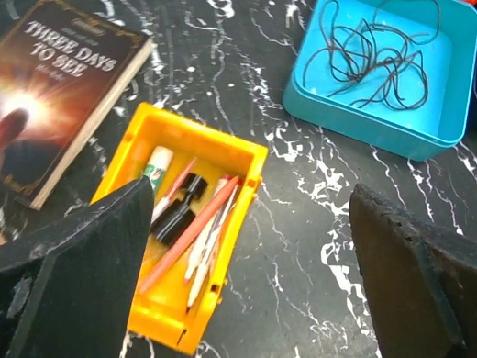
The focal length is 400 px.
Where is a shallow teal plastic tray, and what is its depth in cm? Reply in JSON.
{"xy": [414, 133], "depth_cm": 39.6}
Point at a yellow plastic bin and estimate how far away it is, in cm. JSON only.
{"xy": [233, 156], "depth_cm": 36.5}
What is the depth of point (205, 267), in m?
0.370
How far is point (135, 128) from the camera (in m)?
0.337
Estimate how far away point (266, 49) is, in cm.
46.9
